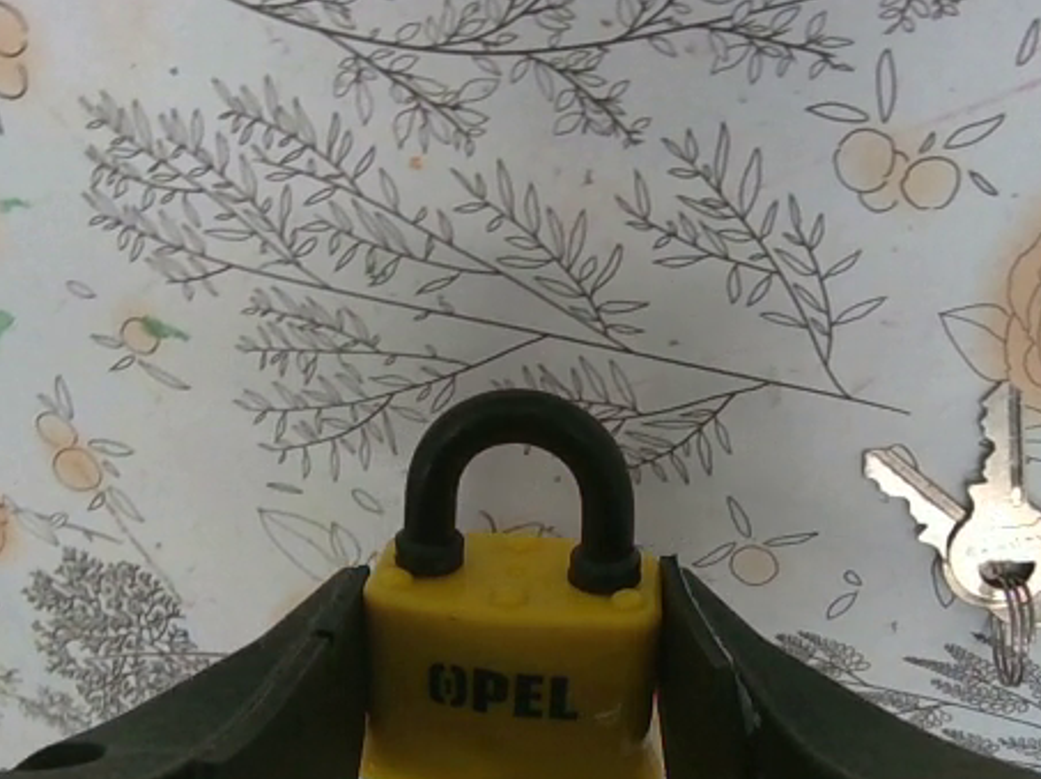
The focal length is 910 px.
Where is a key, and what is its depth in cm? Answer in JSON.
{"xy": [941, 515], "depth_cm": 16.2}
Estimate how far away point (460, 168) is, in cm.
15.2
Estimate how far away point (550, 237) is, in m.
0.15
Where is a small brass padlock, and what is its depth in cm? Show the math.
Position in the image: (511, 642)
Opposite edges: (366, 599), (658, 603)
Size in pixels = sqrt((658 - 366)**2 + (603 - 599)**2) = 292 px
Actual size ~ 4.2 cm
Depth = focal length * actual size / size in pixels = 910 * 4.2 / 292 = 13.1 cm
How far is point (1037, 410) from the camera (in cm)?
15.0
